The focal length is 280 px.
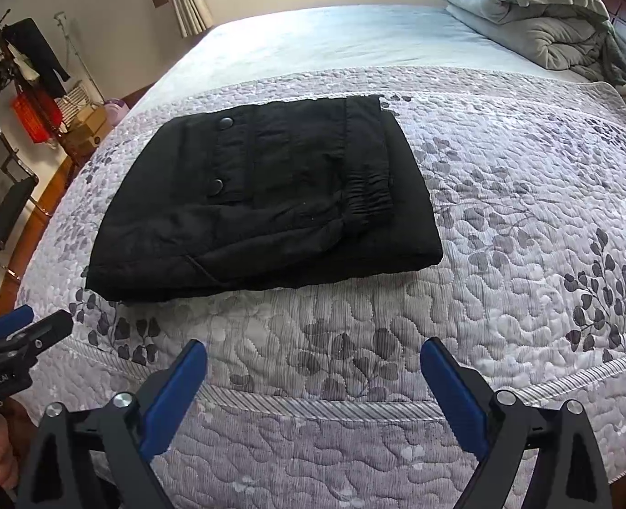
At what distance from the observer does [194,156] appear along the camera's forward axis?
0.858ft

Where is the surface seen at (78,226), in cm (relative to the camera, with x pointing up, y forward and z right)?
(5.6, 37.8, -43.3)

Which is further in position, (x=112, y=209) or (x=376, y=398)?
(x=112, y=209)

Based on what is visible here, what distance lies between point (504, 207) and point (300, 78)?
1.643 feet

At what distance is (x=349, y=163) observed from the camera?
0.724ft

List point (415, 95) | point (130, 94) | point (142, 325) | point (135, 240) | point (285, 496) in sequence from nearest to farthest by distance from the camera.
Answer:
point (285, 496)
point (135, 240)
point (142, 325)
point (415, 95)
point (130, 94)

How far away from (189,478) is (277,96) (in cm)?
60.1

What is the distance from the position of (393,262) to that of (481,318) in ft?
0.320

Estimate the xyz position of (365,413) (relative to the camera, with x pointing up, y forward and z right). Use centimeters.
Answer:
(-12.6, 19.3, 4.2)

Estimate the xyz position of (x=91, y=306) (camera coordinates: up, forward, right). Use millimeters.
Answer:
(-66, 276, -292)

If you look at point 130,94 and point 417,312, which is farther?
point 130,94

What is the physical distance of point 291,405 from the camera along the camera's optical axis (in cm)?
20.4

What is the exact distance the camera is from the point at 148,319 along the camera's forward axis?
0.256 metres

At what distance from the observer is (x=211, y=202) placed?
237 millimetres

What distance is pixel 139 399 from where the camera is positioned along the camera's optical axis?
0.068 m

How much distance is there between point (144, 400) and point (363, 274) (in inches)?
7.82

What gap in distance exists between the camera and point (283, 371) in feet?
0.714

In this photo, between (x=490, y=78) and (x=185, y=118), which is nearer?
(x=185, y=118)

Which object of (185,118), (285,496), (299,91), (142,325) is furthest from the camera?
(299,91)

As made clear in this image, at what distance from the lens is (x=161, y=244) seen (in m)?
0.211

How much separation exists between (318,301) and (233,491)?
190 millimetres

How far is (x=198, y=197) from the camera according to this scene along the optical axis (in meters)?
0.243

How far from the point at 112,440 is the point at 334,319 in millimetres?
200
